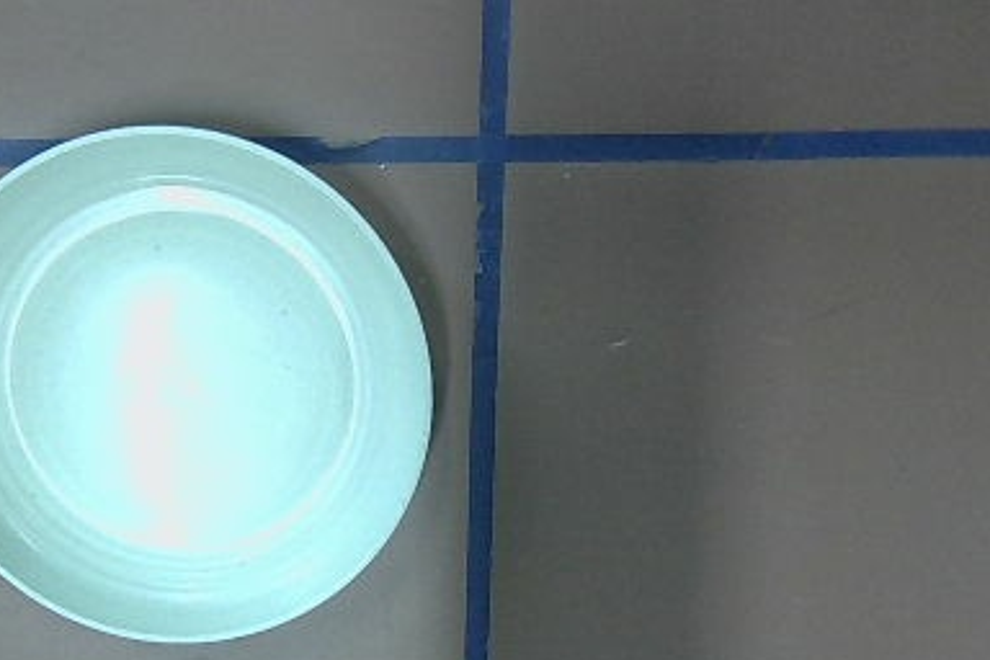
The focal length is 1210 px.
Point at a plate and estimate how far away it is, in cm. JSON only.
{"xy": [171, 372], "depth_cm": 46.8}
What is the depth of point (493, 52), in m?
0.437
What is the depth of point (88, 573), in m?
0.485
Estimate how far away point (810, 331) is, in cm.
45.7
